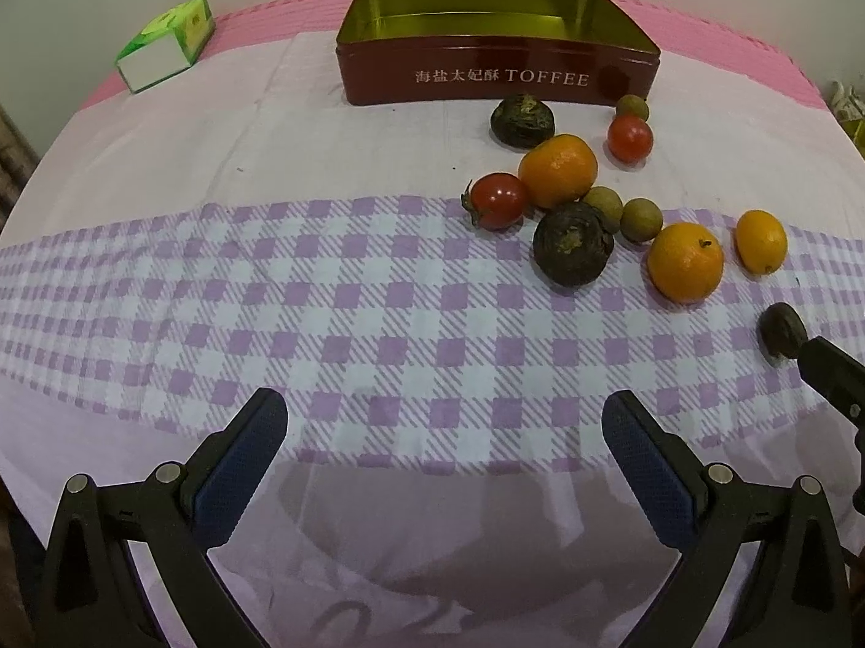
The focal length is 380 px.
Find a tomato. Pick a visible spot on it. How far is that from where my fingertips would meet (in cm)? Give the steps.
Where the fingertips would meet: at (444, 379), depth ~ 13.1 cm
Tomato: at (495, 202), depth ~ 17.4 cm
Forward = object depth - fingertip depth = 17.4 - 13.1 = 4.3 cm
Right of the fingertips ~ 2.4 cm
Down from the fingertips ~ -7.2 cm
Distance = sqrt(forward**2 + right**2 + down**2) = sqrt(4.3**2 + 2.4**2 + (-7.2)**2) = 8.7 cm
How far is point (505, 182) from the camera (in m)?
0.175
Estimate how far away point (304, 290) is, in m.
0.176
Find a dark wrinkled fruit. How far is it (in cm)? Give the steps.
Pixel: (573, 244)
Edges: (557, 207), (587, 282)
Span in the image = sqrt((587 - 557)**2 + (282 - 207)**2) = 81 px
True span ~ 3.7 cm
Distance from the camera = focal length * true span / span in the image = 380 * 3.7 / 81 = 17.4 cm
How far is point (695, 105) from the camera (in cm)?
25.8
